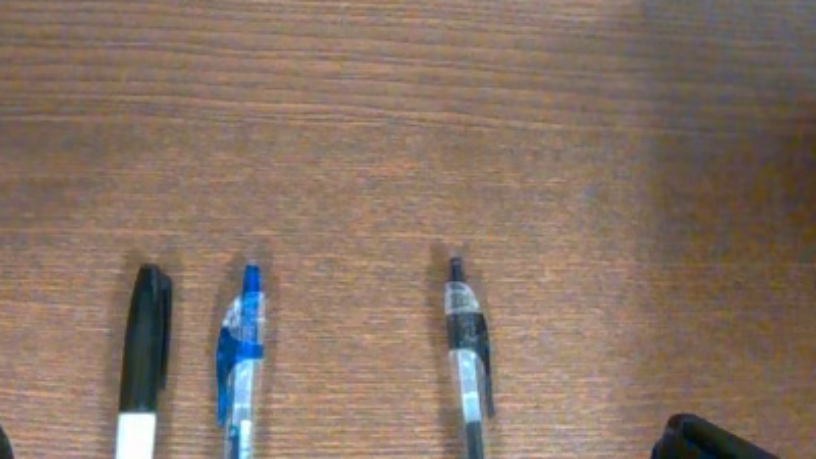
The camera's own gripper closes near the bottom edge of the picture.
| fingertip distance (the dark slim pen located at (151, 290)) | 15.1 cm |
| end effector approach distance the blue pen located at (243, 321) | 12.0 cm |
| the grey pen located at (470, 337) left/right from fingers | right: 4.5 cm |
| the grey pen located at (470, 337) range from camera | 23.0 cm |
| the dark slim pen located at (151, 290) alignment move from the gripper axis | left: 6.6 cm; down: 5.2 cm |
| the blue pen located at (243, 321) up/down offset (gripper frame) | down: 6.0 cm |
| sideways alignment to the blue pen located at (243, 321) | left: 3.3 cm |
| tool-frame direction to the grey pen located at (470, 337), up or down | down |
